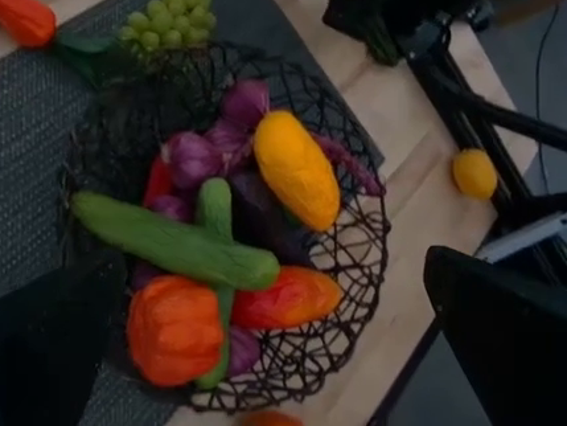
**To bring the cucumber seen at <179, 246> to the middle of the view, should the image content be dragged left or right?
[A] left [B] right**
B

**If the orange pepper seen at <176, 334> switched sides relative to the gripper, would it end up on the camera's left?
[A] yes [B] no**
B

